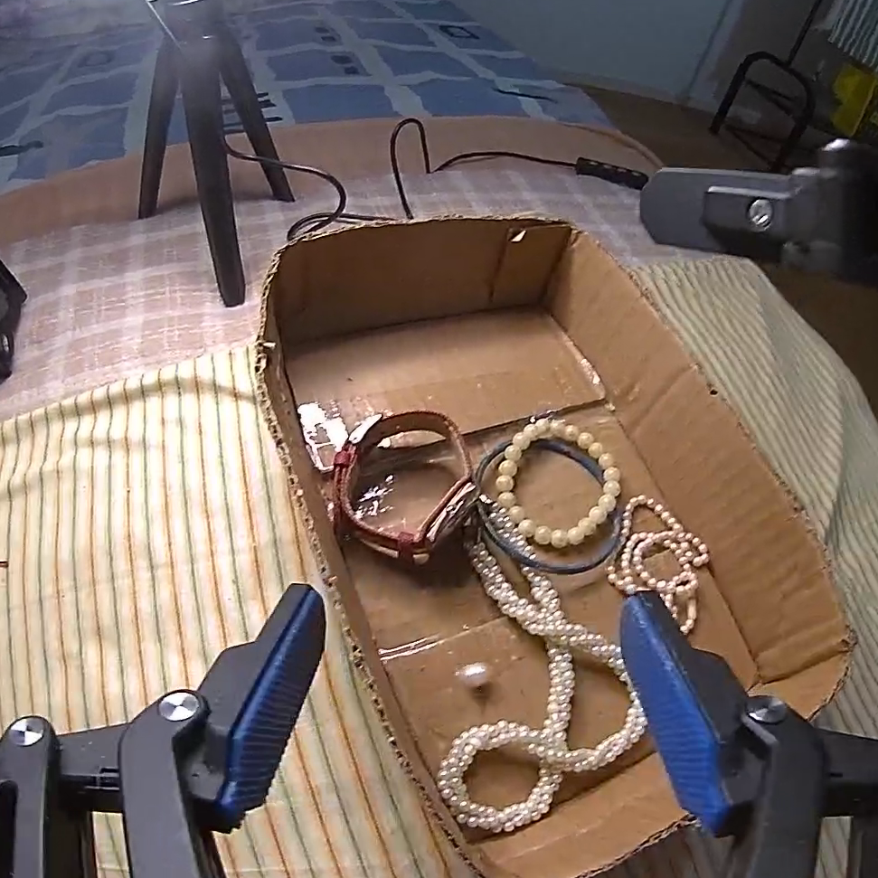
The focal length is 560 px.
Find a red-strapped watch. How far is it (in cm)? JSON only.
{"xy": [409, 546], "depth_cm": 21.0}
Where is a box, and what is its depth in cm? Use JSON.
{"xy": [489, 322], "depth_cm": 30.8}
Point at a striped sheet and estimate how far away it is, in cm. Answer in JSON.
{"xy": [137, 505], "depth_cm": 21.4}
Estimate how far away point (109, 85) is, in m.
0.473
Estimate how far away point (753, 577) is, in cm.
22.5
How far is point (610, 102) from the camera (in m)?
1.546
